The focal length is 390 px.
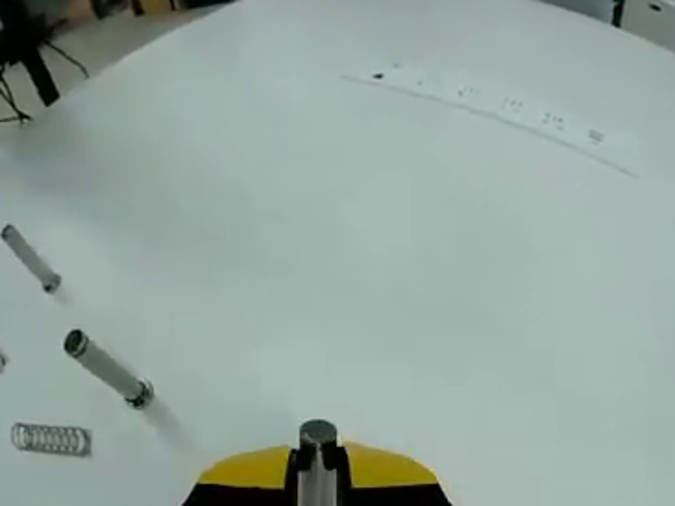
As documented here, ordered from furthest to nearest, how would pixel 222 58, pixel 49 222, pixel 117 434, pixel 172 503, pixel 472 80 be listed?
pixel 222 58 > pixel 472 80 > pixel 49 222 > pixel 117 434 > pixel 172 503

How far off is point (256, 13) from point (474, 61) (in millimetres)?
434

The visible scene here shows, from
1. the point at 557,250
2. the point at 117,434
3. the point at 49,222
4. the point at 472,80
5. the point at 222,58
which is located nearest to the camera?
the point at 117,434

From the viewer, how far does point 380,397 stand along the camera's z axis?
16.4 centimetres

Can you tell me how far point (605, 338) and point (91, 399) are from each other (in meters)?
0.28

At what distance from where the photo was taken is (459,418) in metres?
0.15

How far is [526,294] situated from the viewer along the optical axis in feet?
0.63

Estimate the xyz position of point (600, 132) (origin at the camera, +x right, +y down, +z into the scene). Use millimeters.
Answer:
(248, -116, 296)

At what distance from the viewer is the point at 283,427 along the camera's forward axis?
15.8 cm

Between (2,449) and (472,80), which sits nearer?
(2,449)

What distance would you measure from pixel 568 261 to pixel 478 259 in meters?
0.06

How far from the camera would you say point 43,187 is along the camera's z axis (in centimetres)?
31.2

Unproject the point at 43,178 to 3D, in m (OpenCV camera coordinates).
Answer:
(-0.309, -0.086, 0.326)

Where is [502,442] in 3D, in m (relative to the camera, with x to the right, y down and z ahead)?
(0.073, 0.080, 0.144)

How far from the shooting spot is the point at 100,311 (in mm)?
205

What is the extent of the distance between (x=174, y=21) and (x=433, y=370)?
15.473 ft

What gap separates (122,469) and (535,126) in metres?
0.38

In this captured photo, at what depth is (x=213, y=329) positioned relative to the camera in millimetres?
193

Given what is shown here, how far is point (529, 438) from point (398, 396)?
0.06 meters

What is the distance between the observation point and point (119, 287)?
0.22 meters

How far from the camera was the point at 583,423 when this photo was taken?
0.14 metres

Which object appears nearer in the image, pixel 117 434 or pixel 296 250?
pixel 117 434

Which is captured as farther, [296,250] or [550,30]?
[550,30]
